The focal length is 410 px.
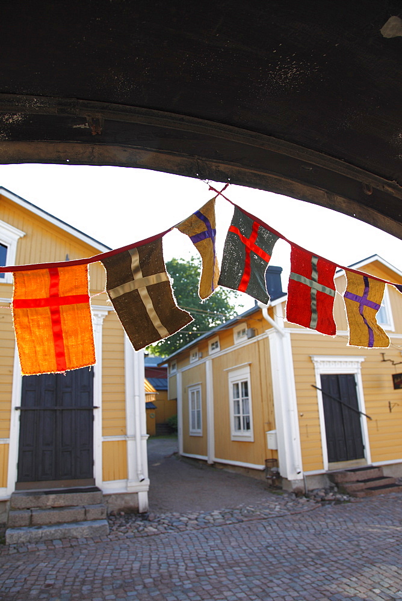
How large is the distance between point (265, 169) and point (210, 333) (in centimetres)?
1080

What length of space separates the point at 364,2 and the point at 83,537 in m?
7.21

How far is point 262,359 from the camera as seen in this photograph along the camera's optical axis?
1056cm

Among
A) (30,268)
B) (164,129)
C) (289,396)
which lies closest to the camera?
(164,129)

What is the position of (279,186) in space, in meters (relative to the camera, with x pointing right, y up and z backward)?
(0.45, 0.65, -2.35)

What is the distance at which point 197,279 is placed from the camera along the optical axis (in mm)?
27828

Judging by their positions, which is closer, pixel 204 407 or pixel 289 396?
pixel 289 396

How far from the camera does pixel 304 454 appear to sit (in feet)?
30.9

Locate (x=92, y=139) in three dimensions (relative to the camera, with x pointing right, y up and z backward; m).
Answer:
(-0.51, 0.76, -1.96)

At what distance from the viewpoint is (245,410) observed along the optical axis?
1130 cm

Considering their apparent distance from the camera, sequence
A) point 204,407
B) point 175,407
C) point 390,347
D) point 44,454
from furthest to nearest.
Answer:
point 175,407, point 204,407, point 390,347, point 44,454

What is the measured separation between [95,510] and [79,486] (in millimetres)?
681

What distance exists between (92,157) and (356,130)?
4.19 ft

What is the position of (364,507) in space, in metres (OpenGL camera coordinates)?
(3.19, -4.03, -8.05)

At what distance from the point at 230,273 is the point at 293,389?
734 centimetres

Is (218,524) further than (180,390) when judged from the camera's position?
No

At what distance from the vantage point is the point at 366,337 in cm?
409

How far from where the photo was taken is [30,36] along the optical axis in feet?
4.69

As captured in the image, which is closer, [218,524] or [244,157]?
[244,157]

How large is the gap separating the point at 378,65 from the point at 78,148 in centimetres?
135

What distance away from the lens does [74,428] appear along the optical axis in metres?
7.63

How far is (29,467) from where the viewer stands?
722 cm

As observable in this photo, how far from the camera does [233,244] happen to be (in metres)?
3.04
